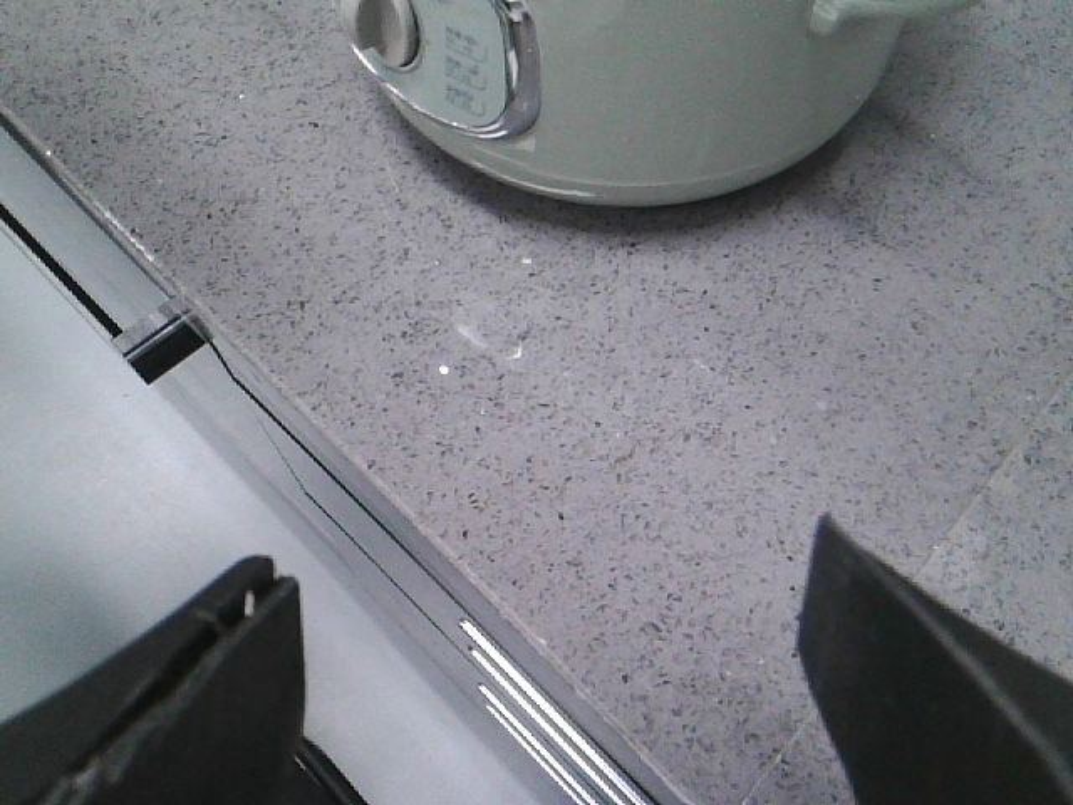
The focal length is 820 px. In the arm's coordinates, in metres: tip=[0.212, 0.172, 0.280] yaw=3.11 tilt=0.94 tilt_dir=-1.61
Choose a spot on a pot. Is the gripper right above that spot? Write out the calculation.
Pot: pixel (673, 86)
Spot straight below the gripper: (546, 782)
Gap right in the picture ~ 0.048 m
Gap up in the picture ~ 0.205 m
Picture right, in the arm's axes = (cos(yaw), sin(yaw)) = (cos(3.11), sin(3.11)) = (-1.000, 0.032)
Picture up, in the arm's axes = (-sin(yaw), cos(yaw)) = (-0.032, -1.000)
Move = gap right * picture right + gap up * picture up = 0.048 * (-1.000, 0.032) + 0.205 * (-0.032, -1.000) = (-0.055, -0.203) m
Goal = tip + move = (0.212, 0.172) + (-0.055, -0.203) = (0.157, -0.031) m
Length of the move = sqrt((-0.055)**2 + (-0.203)**2) = 0.210 m
Lined up (within 0.02 m)? 0.210 >= 0.02, so no
